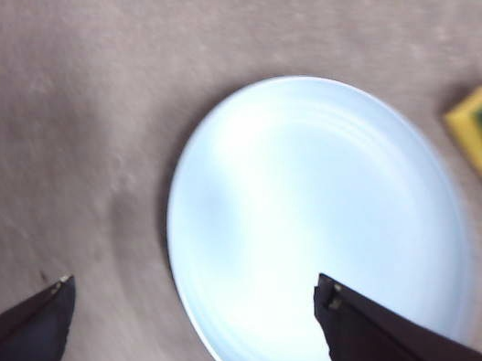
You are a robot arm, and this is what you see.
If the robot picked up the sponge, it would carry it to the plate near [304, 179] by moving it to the left in the frame.
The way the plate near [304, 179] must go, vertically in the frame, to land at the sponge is up.
